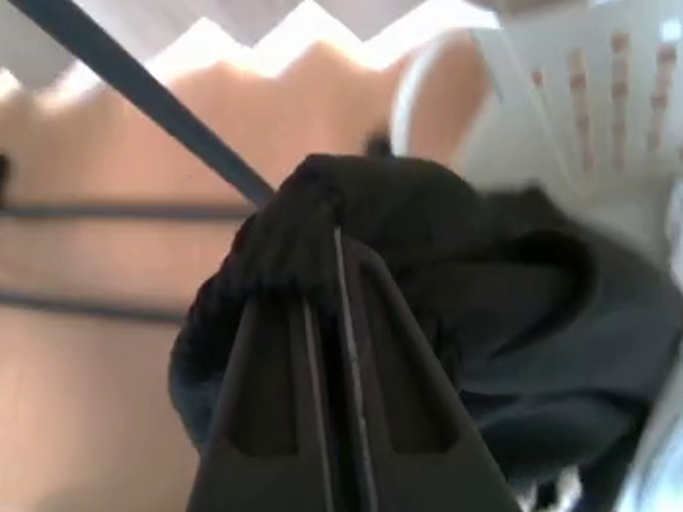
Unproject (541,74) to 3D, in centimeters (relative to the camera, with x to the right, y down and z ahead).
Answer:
(16.7, -15.2, 56.1)

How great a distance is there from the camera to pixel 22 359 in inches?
40.03

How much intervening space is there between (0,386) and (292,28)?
0.766 meters

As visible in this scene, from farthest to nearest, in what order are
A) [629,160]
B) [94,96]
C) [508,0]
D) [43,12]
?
1. [94,96]
2. [508,0]
3. [629,160]
4. [43,12]

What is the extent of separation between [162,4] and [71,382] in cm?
60.8

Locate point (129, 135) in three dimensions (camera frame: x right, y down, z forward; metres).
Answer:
(-0.371, -0.212, 1.084)

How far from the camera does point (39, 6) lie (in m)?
0.330

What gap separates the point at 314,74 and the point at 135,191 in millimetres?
351

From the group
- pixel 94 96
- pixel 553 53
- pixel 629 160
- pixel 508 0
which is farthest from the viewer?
pixel 94 96

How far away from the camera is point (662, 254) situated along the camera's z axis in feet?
2.322

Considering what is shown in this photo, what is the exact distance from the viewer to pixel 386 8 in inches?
35.01

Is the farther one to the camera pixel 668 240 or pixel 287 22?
pixel 287 22

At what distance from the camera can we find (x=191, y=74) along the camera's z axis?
1.077m

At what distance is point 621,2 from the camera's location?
51.5 centimetres

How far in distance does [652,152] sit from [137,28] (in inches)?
29.39

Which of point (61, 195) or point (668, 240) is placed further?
point (61, 195)

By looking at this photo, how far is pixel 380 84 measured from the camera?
3.103 feet

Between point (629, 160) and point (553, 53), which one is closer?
point (553, 53)

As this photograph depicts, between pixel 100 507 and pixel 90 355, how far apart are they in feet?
0.765

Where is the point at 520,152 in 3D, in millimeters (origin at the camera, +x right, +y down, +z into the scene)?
(162, -94, 605)

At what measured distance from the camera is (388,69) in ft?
3.123

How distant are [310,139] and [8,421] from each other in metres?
0.678

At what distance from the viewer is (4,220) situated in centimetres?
112.4
